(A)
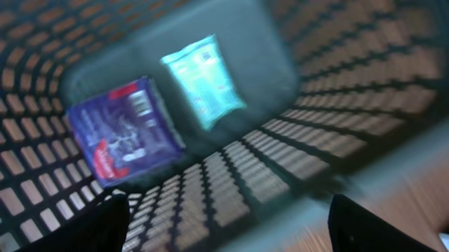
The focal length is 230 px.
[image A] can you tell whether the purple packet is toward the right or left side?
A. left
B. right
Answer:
A
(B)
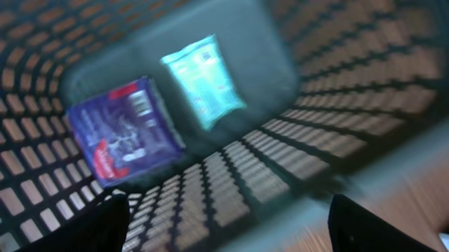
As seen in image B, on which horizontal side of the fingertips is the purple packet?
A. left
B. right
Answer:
A
